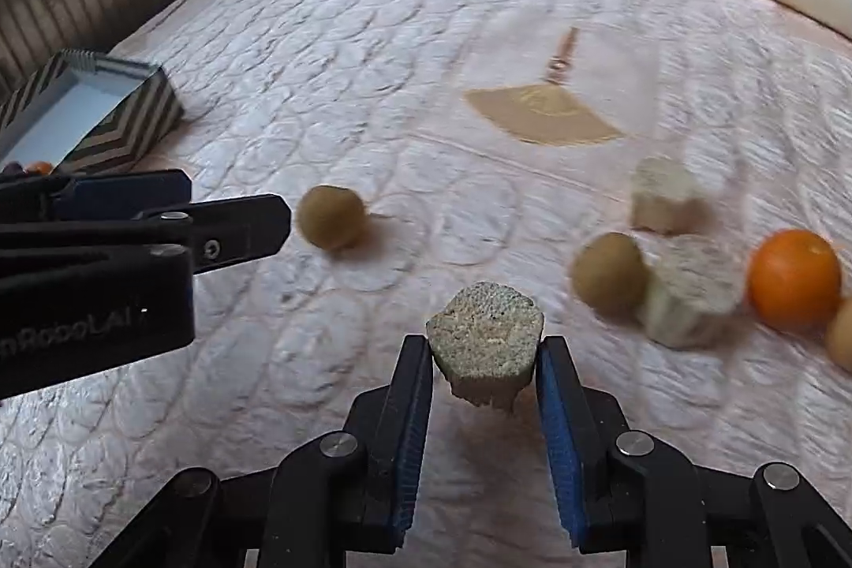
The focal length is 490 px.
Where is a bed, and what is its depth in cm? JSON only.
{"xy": [393, 24], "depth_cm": 28.2}
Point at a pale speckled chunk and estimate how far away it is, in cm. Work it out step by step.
Location: (485, 330)
Opposite edges: (466, 401), (496, 283)
Apparent size = sqrt((496 - 466)^2 + (401 - 283)^2) = 122 px
Actual size: about 3.1 cm
Distance from the camera = focal length * actual size / apparent size = 490 * 3.1 / 122 = 12.5 cm
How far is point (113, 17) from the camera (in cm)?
42.9
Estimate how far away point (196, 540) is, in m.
0.052
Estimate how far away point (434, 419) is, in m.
0.134
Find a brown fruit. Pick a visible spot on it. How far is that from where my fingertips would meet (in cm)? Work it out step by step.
Where the fingertips would meet: at (477, 362), depth: about 12.9 cm
Brown fruit: at (334, 215), depth: about 16.5 cm
Forward = object depth - fingertip depth = 16.5 - 12.9 = 3.6 cm
Right of the fingertips: about -5.0 cm
Down from the fingertips: about -4.1 cm
Straight-line distance = sqrt(forward^2 + right^2 + down^2) = sqrt(3.6^2 + (-5.0)^2 + (-4.1)^2) = 7.4 cm
